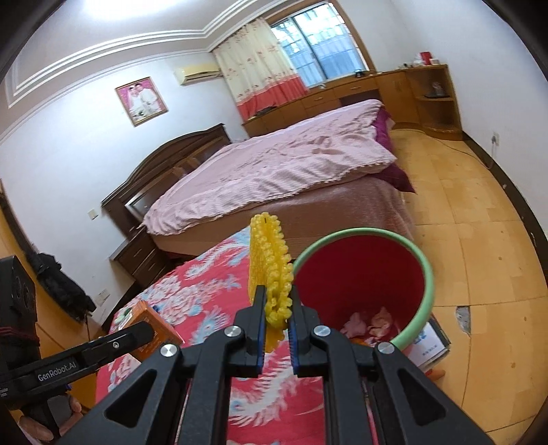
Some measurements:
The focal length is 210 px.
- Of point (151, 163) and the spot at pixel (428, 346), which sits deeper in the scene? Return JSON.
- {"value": "point (151, 163)"}
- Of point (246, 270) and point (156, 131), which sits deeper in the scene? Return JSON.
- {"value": "point (156, 131)"}
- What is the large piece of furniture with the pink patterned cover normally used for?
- It is normally used for sleeping or resting on.
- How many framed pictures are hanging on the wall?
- One
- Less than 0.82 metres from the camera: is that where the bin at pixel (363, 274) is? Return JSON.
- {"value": true}
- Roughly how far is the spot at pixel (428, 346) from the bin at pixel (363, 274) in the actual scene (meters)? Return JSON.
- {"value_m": 0.238}
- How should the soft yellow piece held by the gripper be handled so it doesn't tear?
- Pinch gently, don't pull hard
